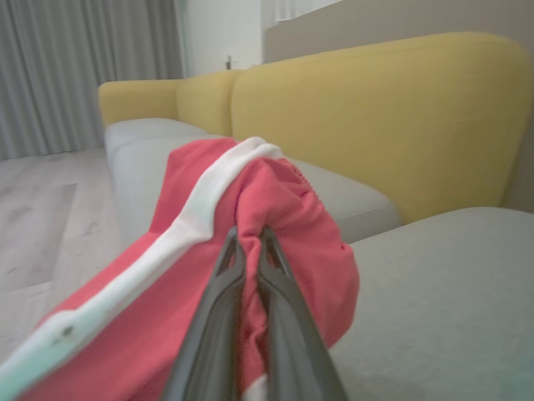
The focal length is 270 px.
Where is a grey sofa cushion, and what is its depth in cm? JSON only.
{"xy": [483, 294], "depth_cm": 25.5}
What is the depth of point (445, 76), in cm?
51.6
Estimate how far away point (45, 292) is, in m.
0.852
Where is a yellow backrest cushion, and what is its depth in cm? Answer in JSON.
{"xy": [403, 112], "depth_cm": 59.8}
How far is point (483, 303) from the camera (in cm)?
24.3
